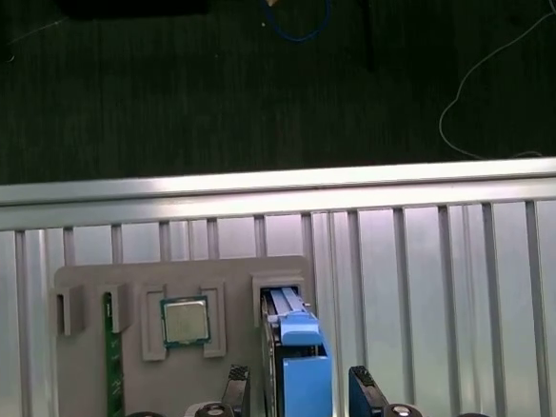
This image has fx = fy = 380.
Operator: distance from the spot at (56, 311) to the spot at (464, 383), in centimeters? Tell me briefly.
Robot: A string stretched from the spot at (56, 311) to the spot at (464, 383) would measure 33.5 centimeters.
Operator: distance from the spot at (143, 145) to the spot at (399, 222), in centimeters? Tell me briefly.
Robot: A string stretched from the spot at (143, 145) to the spot at (399, 222) would measure 93.1 centimeters.
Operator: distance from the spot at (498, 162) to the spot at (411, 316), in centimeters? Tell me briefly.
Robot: A string stretched from the spot at (498, 162) to the spot at (411, 316) would measure 15.4 centimeters.
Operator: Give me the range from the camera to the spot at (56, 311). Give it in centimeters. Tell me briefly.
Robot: In camera coordinates, the spot at (56, 311) has a depth of 27.3 centimeters.
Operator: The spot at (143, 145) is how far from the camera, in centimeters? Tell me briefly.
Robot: The spot at (143, 145) has a depth from the camera of 108.8 centimeters.
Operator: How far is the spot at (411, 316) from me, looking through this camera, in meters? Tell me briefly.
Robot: In camera coordinates, the spot at (411, 316) has a depth of 0.318 meters.
